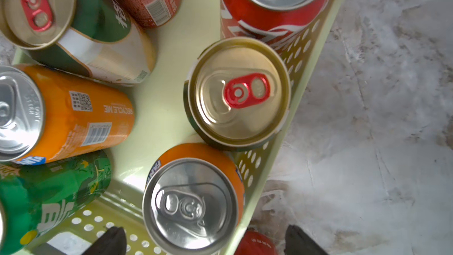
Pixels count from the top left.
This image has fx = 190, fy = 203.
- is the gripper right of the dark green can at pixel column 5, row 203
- Yes
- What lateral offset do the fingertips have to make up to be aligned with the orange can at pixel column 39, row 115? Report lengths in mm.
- That's 100 mm to the left.
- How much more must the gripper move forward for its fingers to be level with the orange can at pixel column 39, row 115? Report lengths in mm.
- 42 mm or so.
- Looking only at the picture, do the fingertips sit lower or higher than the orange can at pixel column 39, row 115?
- In the picture, the fingertips appear lower than the orange can at pixel column 39, row 115.
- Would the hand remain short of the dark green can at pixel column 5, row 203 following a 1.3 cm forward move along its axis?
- Yes
